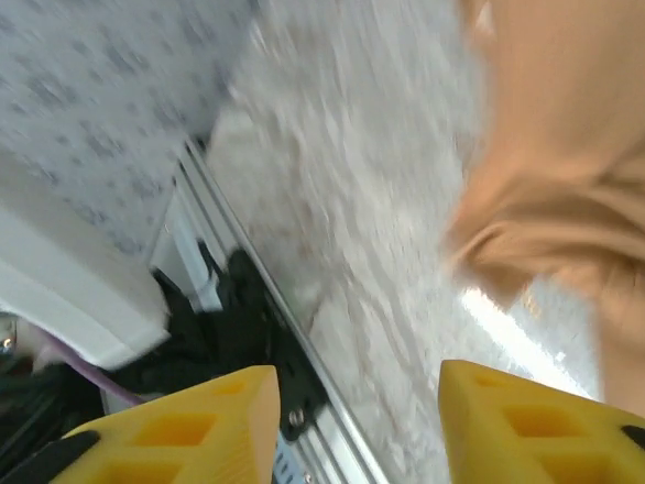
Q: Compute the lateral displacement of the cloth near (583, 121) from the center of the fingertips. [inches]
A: right by 4.6 in
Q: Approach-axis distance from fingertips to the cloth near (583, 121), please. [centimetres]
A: 14.9 cm
